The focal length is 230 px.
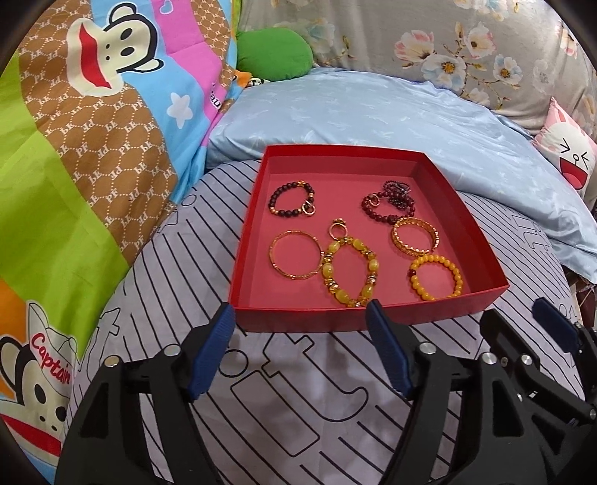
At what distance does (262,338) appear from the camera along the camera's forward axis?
17.8 cm

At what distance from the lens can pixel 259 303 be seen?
0.199 m

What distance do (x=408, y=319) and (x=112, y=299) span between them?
12.05 inches

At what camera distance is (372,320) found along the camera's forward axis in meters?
0.103

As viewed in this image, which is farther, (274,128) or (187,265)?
(274,128)

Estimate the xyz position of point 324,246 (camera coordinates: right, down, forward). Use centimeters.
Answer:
(2.7, 0.4, 24.1)

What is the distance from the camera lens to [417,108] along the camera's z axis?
0.513 meters

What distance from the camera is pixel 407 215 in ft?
0.860

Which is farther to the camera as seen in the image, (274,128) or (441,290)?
(274,128)

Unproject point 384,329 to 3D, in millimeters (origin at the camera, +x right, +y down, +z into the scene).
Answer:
(36, 36, 86)

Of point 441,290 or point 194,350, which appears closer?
point 194,350

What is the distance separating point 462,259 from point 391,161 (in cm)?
17.8

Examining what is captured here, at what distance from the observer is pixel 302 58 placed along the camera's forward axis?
723 mm

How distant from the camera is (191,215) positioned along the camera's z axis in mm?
280

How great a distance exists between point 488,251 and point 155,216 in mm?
400

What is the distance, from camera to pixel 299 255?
234 mm

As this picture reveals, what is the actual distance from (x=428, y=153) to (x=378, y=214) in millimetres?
172
